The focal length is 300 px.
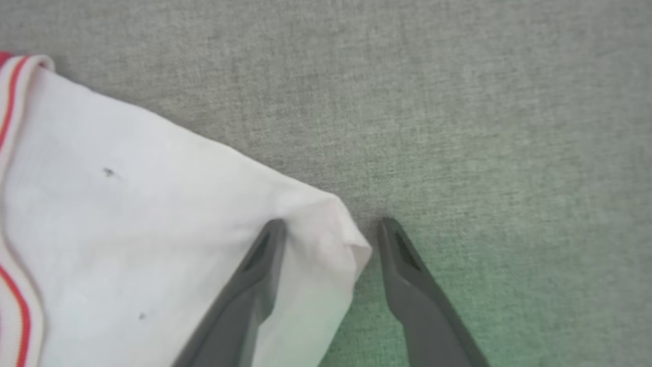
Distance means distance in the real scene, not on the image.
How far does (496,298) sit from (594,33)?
0.302 ft

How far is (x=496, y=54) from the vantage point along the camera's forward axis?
0.10 m

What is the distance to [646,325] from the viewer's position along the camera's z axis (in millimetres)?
93

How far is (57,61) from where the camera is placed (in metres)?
0.10

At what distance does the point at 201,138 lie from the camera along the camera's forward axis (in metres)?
0.09

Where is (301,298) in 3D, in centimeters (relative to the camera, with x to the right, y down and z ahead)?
(-0.7, 3.5, 9.3)

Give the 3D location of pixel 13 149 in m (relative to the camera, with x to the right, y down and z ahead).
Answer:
(-0.100, -0.011, 0.091)

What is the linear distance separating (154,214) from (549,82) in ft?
0.43

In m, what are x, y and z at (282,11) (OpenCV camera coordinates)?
(-0.014, -0.056, 0.097)

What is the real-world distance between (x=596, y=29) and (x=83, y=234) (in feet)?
0.58

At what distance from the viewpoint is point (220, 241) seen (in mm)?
91

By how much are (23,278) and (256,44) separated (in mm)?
105

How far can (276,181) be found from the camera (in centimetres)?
9.2

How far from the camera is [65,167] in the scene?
9.1cm

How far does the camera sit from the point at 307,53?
0.10m

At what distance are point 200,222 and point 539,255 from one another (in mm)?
104

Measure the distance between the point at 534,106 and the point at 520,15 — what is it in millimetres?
30

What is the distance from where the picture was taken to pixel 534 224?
0.09 metres
